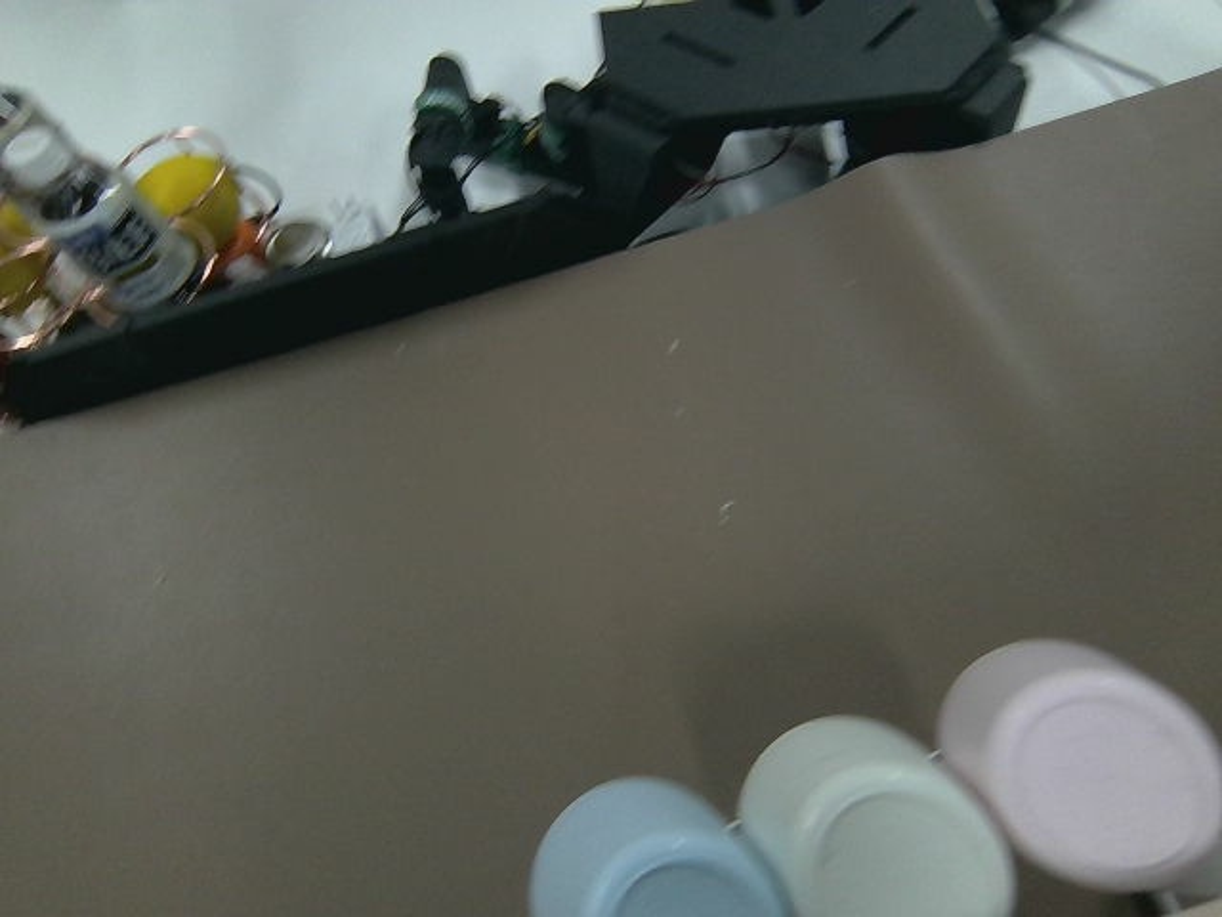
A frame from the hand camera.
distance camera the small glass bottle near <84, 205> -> 502 millimeters
